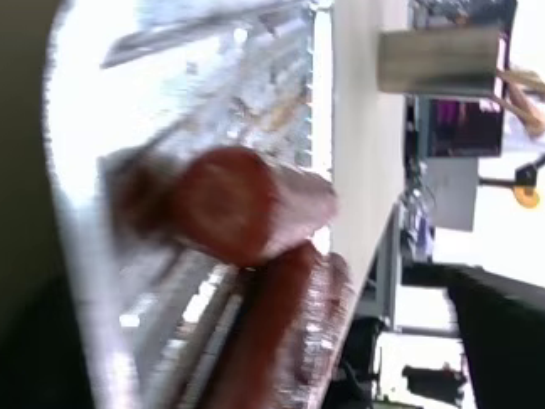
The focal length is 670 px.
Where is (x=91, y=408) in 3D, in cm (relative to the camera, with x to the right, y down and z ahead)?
(-1.9, 2.1, 6.6)

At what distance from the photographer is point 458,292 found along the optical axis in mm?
93

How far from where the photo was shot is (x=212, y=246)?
0.327 ft

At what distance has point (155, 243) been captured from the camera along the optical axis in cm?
10.3

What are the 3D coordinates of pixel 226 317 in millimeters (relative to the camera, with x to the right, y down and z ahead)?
(-9, 22, 126)

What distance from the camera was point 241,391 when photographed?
0.110 metres

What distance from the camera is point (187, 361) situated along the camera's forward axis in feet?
0.386

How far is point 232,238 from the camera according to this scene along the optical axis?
99 mm

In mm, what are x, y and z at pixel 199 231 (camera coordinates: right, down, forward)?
(-11, 4, 98)

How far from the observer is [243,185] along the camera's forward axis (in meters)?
0.100

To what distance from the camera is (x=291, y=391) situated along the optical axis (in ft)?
0.423

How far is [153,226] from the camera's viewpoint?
10.3cm
